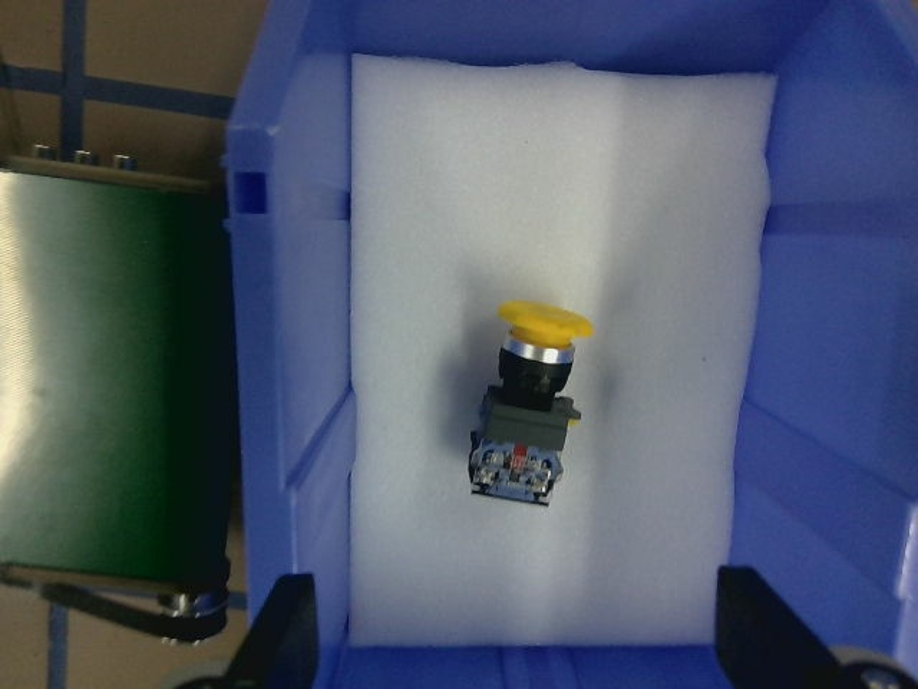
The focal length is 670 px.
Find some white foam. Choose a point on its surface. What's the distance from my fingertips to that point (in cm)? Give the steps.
Where the fingertips would meet: pixel (511, 584), depth ≈ 16.0 cm
White foam: pixel (600, 194), depth ≈ 27.7 cm
Forward = object depth − fingertip depth = 27.7 − 16.0 = 11.7 cm
Right of the fingertips ≈ 4.6 cm
Down from the fingertips ≈ -12.0 cm
Total distance = √(forward² + right² + down²) = √(11.7² + 4.6² + (-12.0)²) = 17.4 cm
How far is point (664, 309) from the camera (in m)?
0.29
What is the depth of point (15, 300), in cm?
23.8
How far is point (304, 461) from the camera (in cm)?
20.6
